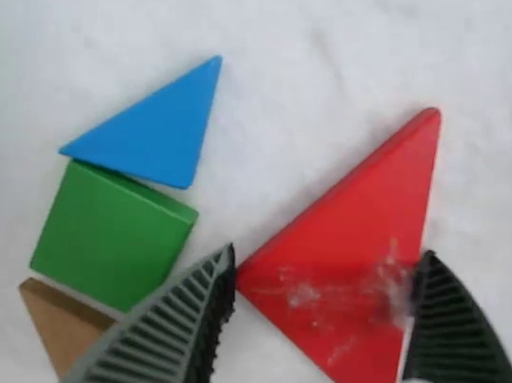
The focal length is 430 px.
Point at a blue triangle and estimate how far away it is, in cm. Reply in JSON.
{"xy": [157, 128], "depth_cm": 10.2}
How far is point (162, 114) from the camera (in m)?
0.10
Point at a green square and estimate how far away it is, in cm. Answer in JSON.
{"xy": [108, 238], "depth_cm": 11.0}
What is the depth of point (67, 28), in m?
0.10
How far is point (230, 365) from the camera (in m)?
0.14
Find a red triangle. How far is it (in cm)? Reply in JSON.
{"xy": [344, 242], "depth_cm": 11.1}
